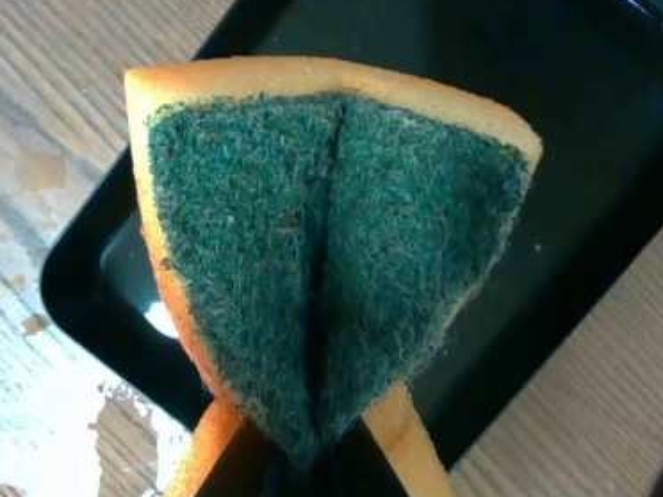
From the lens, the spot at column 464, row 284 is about 3.0 inches away.
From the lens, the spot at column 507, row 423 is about 11.1 inches away.
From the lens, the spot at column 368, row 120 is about 2.9 inches away.
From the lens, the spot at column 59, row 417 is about 11.3 inches away.
